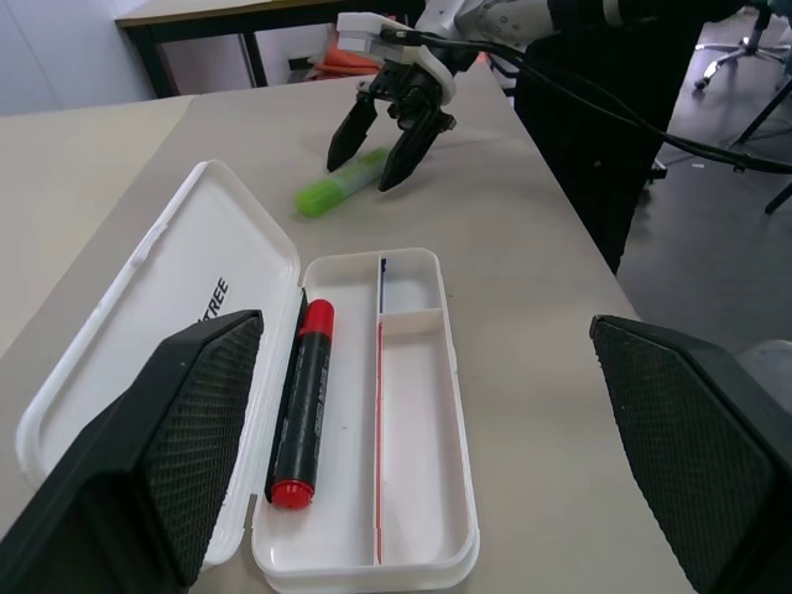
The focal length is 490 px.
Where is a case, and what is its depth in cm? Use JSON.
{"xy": [389, 525], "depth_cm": 20.1}
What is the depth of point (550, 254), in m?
0.33
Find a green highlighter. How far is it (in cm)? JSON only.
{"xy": [331, 191], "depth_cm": 41.0}
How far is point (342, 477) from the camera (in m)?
0.22
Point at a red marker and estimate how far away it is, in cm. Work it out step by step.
Location: (301, 438)
Endpoints: (289, 402), (323, 406)
Span in the image = √((323 - 289)² + (406 - 402)²) = 34 px
True span ≈ 1.6 cm
Depth = focal length × true span / span in the image = 490 × 1.6 / 34 = 23.1 cm
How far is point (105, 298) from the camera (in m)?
0.17
